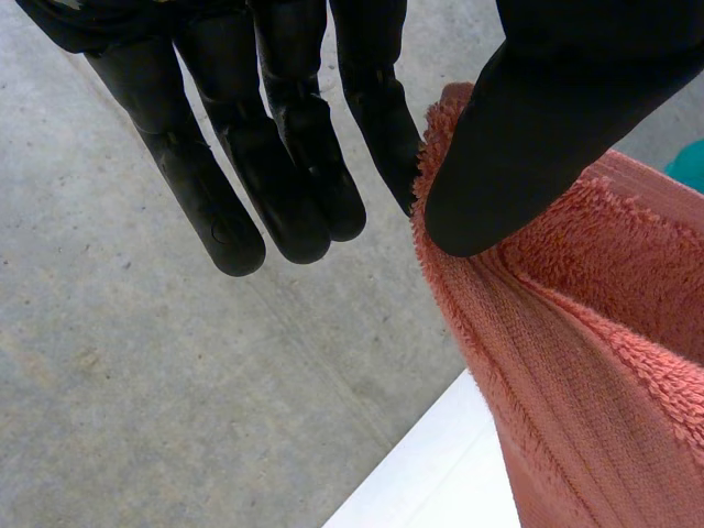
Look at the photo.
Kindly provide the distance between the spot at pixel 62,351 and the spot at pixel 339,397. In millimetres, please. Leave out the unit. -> 404
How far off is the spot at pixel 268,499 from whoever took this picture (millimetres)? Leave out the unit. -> 636
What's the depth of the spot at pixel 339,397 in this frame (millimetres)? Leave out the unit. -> 702
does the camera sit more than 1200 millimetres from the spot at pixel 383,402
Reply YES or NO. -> NO
